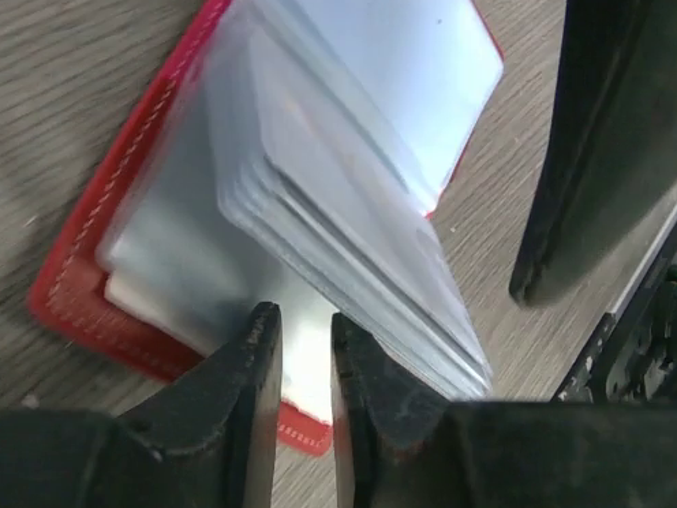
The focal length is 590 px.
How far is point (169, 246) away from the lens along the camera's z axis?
0.12 meters

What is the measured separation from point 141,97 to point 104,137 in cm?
1.2

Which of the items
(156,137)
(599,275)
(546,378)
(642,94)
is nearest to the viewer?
(642,94)

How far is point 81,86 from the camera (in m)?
0.12

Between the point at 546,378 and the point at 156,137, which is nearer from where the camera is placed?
the point at 156,137

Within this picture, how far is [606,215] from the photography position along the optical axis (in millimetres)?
124

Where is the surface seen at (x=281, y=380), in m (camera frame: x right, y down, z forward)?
(-0.014, 0.032, 0.148)

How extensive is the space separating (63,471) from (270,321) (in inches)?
3.92

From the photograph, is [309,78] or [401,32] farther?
[401,32]

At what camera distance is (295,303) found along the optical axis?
14.9cm

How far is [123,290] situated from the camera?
0.12m

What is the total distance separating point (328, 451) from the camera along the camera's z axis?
0.18 meters

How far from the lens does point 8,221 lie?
111 mm

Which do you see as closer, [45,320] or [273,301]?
[45,320]

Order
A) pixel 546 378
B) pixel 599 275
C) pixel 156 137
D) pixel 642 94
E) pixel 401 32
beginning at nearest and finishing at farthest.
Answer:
pixel 642 94 → pixel 156 137 → pixel 401 32 → pixel 546 378 → pixel 599 275

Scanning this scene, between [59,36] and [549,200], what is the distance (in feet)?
0.34

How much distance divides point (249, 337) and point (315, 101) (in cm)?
6.4

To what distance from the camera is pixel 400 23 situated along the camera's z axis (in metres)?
0.17

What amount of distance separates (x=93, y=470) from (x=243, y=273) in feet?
0.34

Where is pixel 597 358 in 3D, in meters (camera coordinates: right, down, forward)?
(0.145, 0.059, 0.339)

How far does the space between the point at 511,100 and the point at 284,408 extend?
15.8 cm

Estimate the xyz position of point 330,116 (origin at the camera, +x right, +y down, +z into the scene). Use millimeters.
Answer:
(-2, -35, 152)

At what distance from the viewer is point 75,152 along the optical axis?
119 mm
